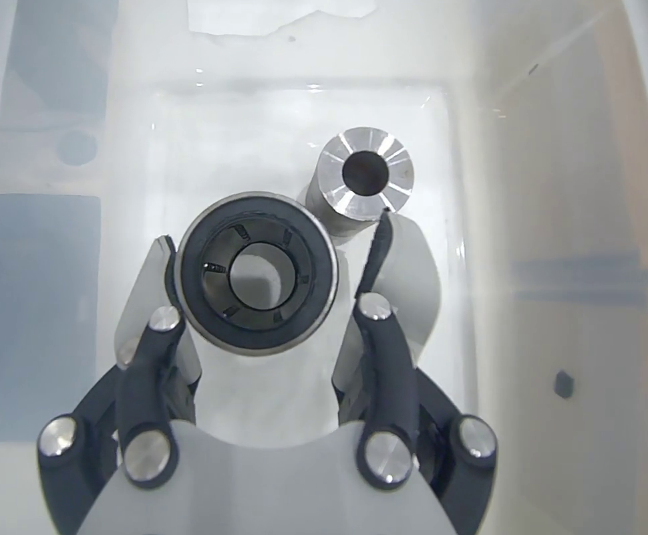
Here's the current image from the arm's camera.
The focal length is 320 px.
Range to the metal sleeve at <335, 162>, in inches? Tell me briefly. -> About 4.8 in.
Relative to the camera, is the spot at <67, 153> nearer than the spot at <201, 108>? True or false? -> true
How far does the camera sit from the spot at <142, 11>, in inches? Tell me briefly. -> The depth is 4.4 in.
